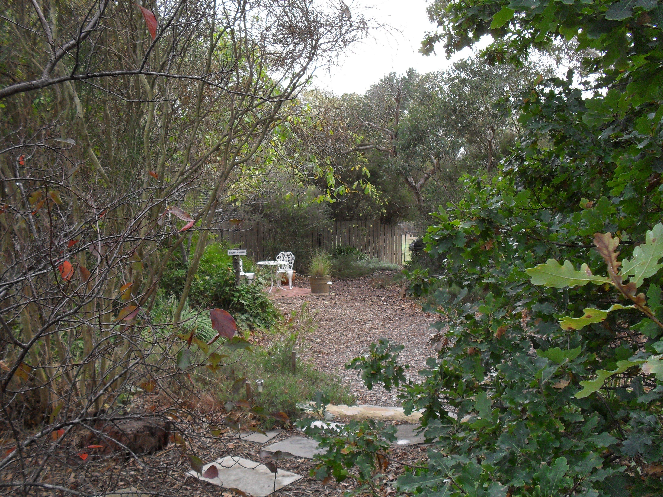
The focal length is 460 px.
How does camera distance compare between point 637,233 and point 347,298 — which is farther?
point 347,298

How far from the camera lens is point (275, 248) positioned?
15312mm

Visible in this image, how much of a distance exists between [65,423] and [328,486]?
190 centimetres

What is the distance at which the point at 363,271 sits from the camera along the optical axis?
48.0 feet

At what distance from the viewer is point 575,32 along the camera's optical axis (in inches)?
41.3

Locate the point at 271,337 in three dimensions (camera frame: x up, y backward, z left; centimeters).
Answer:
(-138, -718, 93)

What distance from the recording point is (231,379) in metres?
4.60

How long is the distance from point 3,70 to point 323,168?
205 inches

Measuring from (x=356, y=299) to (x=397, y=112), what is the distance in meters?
5.44

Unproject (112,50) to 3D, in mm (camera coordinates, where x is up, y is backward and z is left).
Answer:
(1223, -2859, 1350)

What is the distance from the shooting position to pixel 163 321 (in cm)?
558

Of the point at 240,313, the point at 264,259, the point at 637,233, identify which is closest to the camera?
the point at 637,233

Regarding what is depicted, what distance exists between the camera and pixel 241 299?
25.9 ft

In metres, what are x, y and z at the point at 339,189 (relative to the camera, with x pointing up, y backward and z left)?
(1.03, -8.01, -0.13)

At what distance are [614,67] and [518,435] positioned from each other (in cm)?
109

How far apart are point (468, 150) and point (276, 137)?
6.52 metres

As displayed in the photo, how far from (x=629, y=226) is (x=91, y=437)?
124 inches

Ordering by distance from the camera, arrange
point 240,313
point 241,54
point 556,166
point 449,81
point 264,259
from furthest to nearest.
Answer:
point 264,259 > point 449,81 > point 240,313 > point 241,54 > point 556,166

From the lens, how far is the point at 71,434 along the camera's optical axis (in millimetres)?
2031

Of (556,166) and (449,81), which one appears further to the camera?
(449,81)

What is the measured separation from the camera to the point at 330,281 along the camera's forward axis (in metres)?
13.3

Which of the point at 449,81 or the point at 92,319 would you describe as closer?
the point at 92,319

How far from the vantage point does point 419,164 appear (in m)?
12.0
